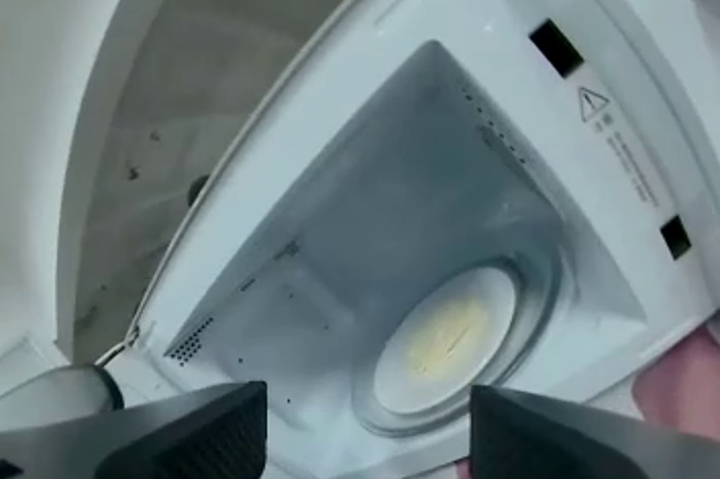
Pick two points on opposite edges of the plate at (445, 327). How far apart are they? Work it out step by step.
Physical span ≈ 16.0 cm
Opposite edges: (382, 406), (511, 277)
Span in the image = √((511 − 382)² + (406 − 277)²) = 182 px
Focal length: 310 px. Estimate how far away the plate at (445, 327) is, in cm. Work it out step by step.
Distance = focal length × physical span ÷ span in the image = 310 × 16.0 ÷ 182 = 27.3 cm
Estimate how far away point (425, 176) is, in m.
0.375
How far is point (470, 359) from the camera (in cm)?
22.3
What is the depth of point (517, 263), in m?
0.272
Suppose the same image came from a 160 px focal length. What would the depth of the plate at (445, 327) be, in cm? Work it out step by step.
Distance = focal length × physical span ÷ span in the image = 160 × 16.0 ÷ 182 = 14.1 cm
